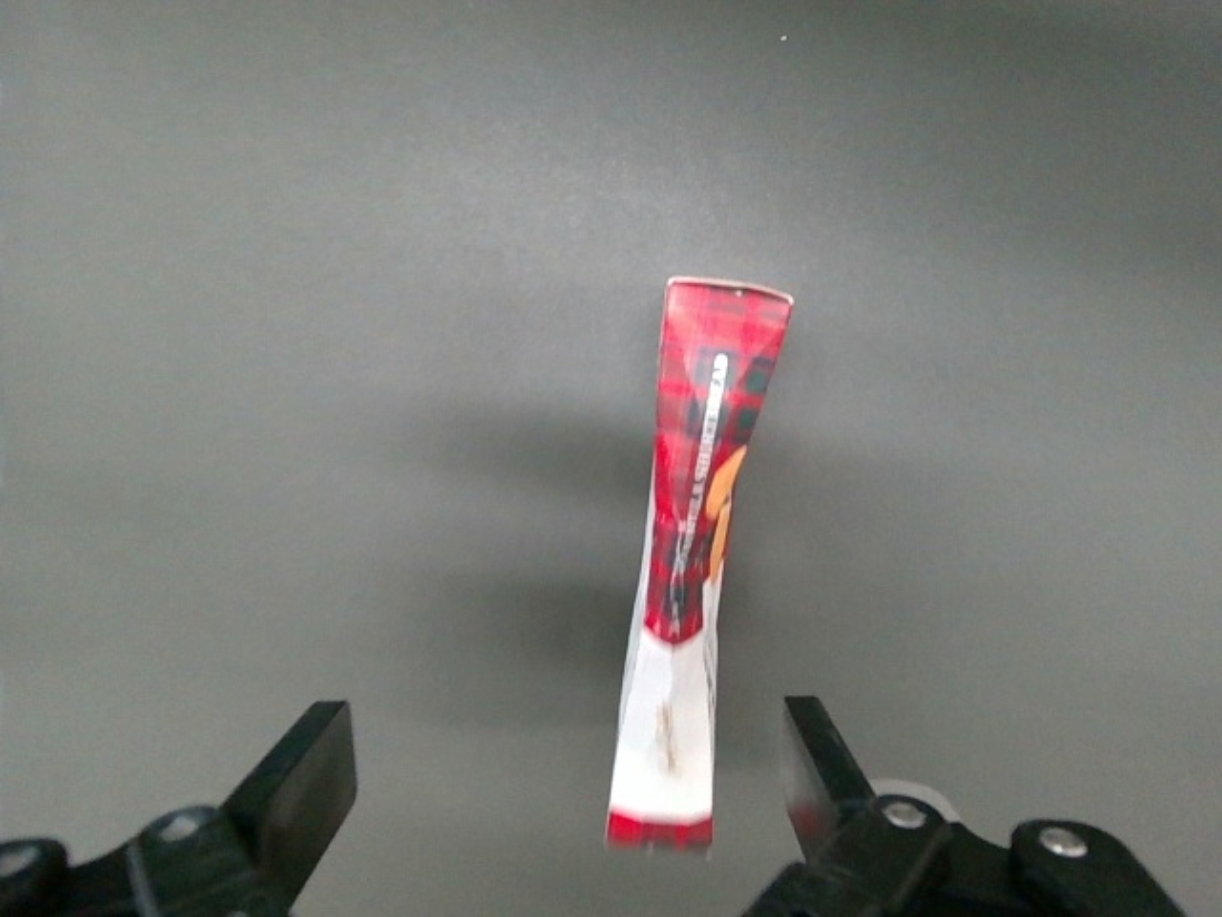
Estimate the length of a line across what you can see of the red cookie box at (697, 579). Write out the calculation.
Actual size ~ 20.7 cm
Endpoints: (668, 844), (730, 282)
Apparent size = sqrt((730 - 668)**2 + (844 - 282)**2) = 565 px
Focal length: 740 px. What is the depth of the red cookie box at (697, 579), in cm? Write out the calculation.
Distance from the camera = focal length * actual size / apparent size = 740 * 20.7 / 565 = 27.1 cm
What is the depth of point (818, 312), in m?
0.338
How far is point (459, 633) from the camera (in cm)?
37.1
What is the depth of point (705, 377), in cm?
24.3
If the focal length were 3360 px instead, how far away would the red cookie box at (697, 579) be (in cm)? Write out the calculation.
Distance from the camera = focal length * actual size / apparent size = 3360 * 20.7 / 565 = 123.1 cm
